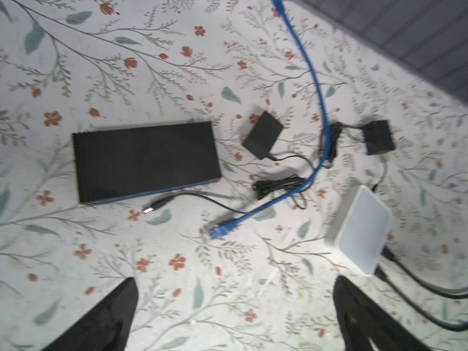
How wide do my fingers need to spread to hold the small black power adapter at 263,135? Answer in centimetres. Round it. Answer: 3 cm
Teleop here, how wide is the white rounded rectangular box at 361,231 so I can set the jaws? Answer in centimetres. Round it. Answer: 8 cm
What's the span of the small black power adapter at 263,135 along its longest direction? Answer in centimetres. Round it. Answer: 5 cm
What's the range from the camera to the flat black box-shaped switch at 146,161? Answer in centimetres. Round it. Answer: 21 cm
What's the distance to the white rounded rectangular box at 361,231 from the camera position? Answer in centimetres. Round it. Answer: 28 cm
